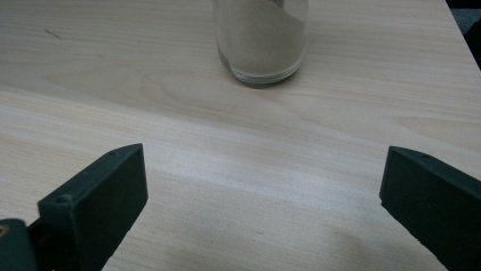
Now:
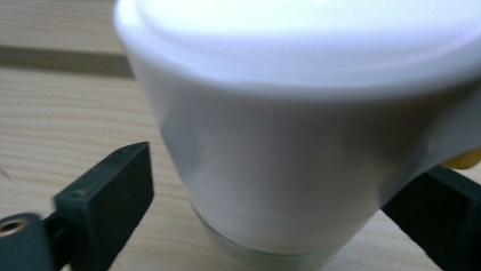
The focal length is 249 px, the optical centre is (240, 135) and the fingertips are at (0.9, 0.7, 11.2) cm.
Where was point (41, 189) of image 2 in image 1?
[86, 43]
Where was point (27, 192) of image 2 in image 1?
[76, 45]
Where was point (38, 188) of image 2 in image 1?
[84, 43]
